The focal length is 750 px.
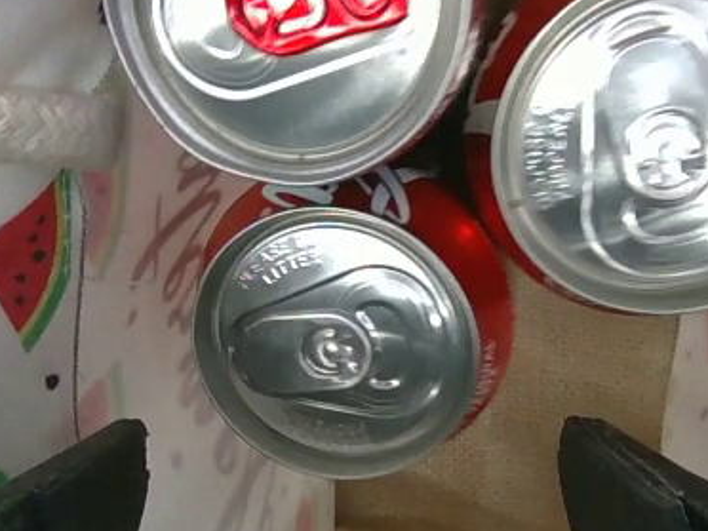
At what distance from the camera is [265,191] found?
5.46 inches

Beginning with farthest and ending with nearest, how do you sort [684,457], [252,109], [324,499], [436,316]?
[324,499] > [684,457] > [436,316] > [252,109]

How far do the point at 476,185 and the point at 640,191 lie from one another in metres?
0.028

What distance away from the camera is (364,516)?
10.42 inches

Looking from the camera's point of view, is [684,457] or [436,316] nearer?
[436,316]

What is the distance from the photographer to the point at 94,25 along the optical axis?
0.373 ft

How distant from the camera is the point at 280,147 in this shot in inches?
4.32

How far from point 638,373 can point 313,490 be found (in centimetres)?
11.3

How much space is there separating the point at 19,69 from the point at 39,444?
0.220ft

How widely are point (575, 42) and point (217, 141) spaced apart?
5.5 cm

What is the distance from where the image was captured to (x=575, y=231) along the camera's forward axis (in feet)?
0.398

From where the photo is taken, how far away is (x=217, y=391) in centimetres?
14.3

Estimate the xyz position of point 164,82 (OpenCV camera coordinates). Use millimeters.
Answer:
(-27, -25, 110)

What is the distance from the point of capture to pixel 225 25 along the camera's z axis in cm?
10.6

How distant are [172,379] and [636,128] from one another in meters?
0.117

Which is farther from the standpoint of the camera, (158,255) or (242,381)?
(158,255)

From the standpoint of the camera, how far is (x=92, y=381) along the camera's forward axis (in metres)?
0.149

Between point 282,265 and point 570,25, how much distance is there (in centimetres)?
6.1

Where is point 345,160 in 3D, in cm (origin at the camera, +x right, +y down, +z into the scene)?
(-0.1, -1.5, 10.9)

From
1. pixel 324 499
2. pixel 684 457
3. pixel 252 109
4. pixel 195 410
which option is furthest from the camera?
pixel 324 499

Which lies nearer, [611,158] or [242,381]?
[611,158]

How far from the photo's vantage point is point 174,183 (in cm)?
16.8

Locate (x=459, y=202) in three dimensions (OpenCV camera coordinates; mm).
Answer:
(19, -11, 137)
